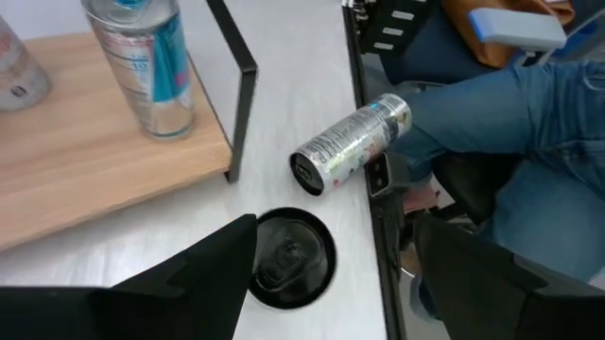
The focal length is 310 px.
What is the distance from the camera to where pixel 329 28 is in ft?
1.505

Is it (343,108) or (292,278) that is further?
(343,108)

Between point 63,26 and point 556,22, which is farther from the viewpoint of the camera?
point 556,22

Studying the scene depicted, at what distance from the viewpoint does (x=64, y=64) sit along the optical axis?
0.955 feet

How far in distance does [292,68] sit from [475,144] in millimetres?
466

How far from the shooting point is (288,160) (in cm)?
33.5

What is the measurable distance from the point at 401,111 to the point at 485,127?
1.248ft

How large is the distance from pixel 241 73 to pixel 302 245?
0.104m

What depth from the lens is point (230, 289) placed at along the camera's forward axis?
79mm

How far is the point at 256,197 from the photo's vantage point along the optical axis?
0.333 meters

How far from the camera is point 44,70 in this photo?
28.4 centimetres

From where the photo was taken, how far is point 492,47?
0.948 meters

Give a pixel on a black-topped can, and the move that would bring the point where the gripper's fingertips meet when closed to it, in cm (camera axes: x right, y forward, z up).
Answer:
[287, 257], offset (-1.9, 5.1, -2.5)

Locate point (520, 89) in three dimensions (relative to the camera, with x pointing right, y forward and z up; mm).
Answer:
(436, 612, 170)

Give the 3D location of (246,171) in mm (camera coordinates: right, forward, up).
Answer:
(-66, 342, 2)

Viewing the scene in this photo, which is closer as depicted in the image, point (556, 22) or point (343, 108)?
point (343, 108)

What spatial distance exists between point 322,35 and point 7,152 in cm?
38.6

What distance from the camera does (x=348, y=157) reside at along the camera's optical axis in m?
0.316
